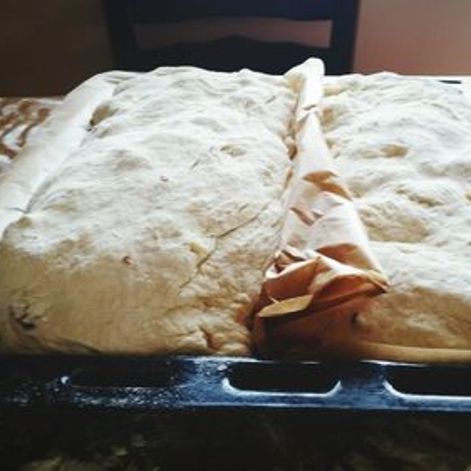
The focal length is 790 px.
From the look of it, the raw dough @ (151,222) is 0.45 meters from the camera.
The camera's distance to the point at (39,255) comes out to 0.43 meters.
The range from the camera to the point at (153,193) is 0.48 meters.
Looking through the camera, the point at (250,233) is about 0.47 meters away.
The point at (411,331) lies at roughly 0.41 meters from the camera.
